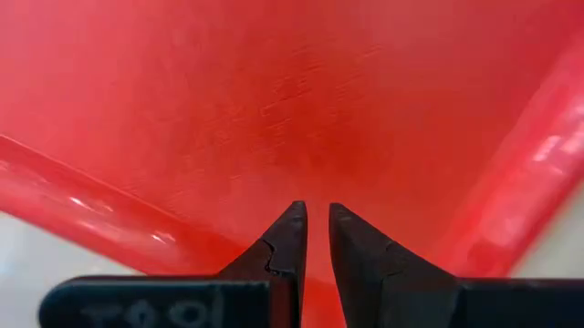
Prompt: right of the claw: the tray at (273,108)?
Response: no

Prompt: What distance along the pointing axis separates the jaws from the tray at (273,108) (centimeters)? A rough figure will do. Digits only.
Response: 3

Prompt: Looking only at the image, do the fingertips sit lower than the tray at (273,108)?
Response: yes

